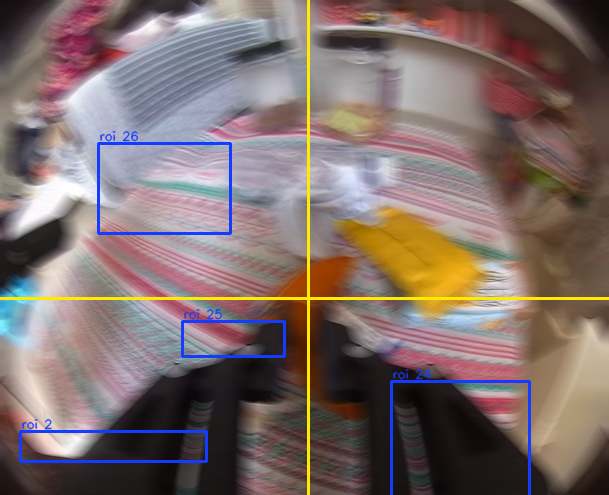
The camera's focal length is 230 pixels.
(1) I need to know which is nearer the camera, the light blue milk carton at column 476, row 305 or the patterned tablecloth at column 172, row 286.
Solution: light blue milk carton
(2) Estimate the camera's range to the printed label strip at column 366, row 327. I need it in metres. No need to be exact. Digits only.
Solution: 0.15
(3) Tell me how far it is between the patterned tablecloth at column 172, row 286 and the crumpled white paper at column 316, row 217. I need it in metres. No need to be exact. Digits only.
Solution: 0.16
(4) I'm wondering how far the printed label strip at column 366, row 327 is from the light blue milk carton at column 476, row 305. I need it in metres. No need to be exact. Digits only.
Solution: 0.08
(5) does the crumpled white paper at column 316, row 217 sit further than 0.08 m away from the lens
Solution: Yes
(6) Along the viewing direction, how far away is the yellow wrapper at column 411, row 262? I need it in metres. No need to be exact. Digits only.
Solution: 0.15
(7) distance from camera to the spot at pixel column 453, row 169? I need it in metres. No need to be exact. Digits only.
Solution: 0.26
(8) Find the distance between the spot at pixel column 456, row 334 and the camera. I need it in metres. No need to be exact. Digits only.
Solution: 0.15
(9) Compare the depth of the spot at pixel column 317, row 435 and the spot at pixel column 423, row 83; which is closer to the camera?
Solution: spot at pixel column 317, row 435
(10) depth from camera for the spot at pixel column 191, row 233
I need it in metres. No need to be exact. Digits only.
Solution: 0.25
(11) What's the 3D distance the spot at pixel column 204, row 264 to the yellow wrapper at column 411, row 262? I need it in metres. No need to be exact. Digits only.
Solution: 0.19
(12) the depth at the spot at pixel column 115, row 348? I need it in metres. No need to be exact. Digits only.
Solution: 0.17
